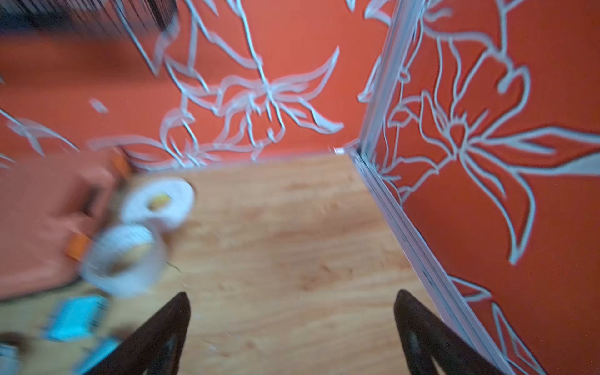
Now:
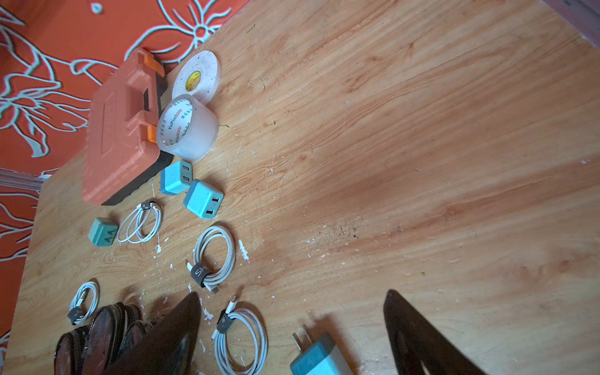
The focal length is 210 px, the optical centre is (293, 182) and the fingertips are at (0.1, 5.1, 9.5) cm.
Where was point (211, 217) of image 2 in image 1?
out of view
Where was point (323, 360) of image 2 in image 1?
out of view
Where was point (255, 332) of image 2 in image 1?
out of view
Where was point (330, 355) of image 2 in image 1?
out of view
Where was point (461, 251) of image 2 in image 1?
out of view
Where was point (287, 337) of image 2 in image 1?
out of view
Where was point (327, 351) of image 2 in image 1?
out of view
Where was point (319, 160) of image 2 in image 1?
[266, 355]
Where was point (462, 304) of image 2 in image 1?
out of view
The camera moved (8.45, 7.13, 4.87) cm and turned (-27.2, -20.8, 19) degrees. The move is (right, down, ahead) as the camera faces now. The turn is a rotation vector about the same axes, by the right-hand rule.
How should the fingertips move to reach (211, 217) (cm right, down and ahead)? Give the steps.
In image 1: out of view, so can't triangulate
Depth by eye: about 30.6 cm
Right of the camera: about -12.0 cm
Down from the camera: about 4.7 cm
Offset = (right, down, depth) - fingertips = (-12.0, 4.7, 30.6) - (0.1, 5.1, 9.5) = (-12.1, -0.4, 21.1) cm
Would the fingertips close on that exact spot? no
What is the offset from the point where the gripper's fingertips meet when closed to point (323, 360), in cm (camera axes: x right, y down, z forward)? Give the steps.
In image 1: out of view, so can't triangulate
Depth by eye: about 17.9 cm
Right of the camera: about 2.6 cm
Down from the camera: about 14.2 cm
Offset = (right, down, depth) - fingertips = (2.6, 14.2, 17.9) - (0.1, 5.1, 9.5) = (2.5, 9.1, 8.4) cm
Would the fingertips close on that exact spot? no
